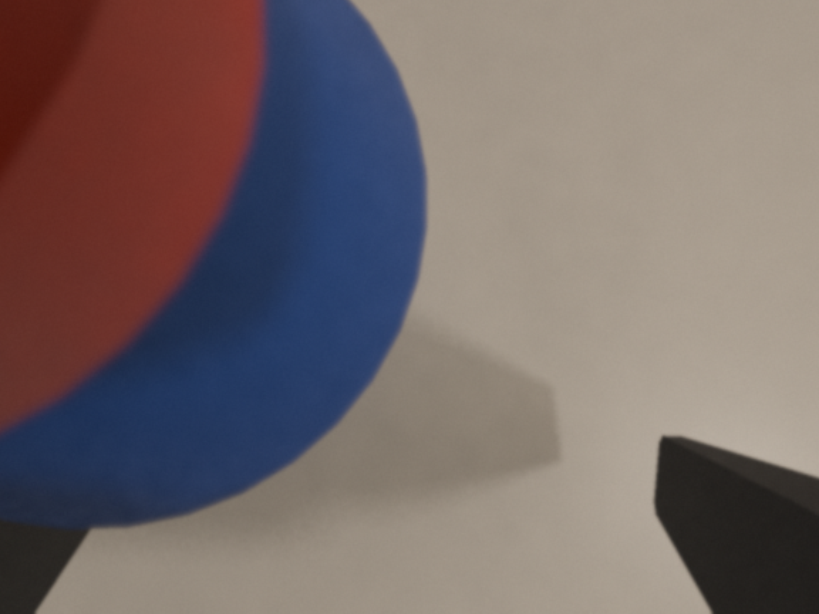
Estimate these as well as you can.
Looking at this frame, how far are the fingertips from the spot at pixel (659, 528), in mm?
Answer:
68 mm
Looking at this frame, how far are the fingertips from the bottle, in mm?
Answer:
124 mm
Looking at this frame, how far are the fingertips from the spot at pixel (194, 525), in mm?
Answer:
46 mm
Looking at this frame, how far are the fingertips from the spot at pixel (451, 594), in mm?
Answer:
40 mm
